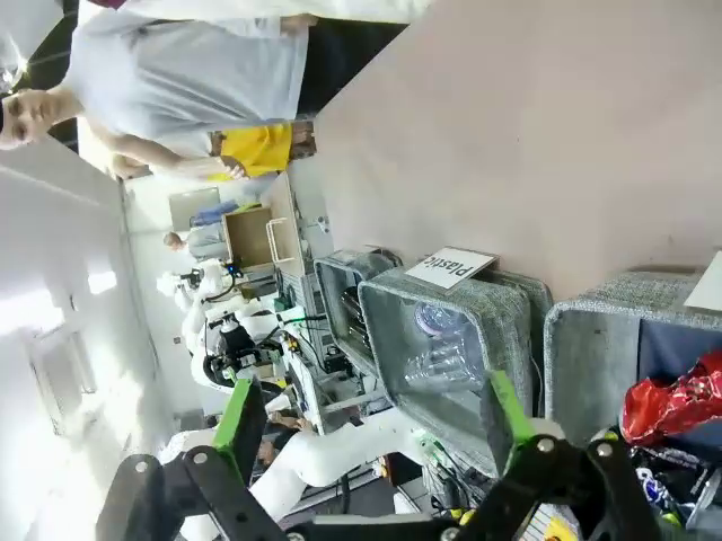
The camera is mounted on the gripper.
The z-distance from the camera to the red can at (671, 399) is 0.2m.
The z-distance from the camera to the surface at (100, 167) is 4.1m.
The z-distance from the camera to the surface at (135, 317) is 4.5m.
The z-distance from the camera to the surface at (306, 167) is 2.5m.
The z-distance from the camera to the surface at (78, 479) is 2.2m.
